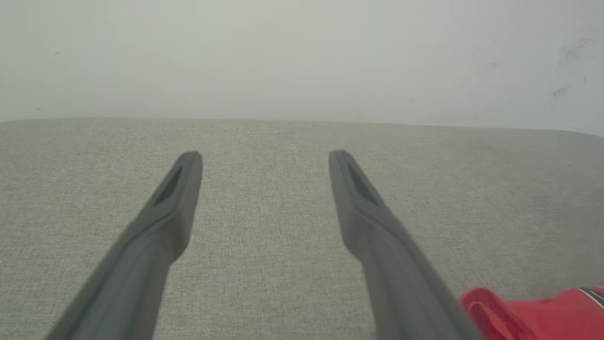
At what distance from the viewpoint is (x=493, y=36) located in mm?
652

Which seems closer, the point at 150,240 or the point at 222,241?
the point at 150,240

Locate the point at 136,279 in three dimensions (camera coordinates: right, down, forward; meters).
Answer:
(-0.031, 0.021, 0.061)

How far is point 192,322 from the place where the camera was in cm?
22.3

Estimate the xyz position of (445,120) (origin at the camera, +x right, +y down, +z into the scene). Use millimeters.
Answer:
(323, -115, 750)

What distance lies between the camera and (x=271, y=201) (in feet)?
1.073

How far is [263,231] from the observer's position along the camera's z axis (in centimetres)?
29.4

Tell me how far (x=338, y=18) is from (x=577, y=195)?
43.6 centimetres

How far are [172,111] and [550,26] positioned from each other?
79.4 centimetres

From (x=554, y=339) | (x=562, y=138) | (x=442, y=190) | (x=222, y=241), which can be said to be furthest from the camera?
(x=562, y=138)

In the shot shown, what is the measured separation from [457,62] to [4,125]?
796 mm

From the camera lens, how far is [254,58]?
585 millimetres

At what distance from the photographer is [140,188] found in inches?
12.59

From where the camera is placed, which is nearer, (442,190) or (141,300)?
(141,300)

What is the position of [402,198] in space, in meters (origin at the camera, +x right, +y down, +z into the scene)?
(0.105, 0.028, 0.357)

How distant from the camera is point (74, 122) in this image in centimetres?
42.4

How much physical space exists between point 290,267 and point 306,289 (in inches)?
0.85

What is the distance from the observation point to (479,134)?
52.1 cm

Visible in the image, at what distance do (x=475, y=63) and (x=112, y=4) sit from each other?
706mm

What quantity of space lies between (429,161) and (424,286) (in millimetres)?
391

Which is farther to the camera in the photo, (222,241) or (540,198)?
(540,198)

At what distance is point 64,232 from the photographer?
264 mm

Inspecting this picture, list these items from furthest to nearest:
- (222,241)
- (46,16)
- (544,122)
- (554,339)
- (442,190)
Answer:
(544,122) → (46,16) → (442,190) → (222,241) → (554,339)
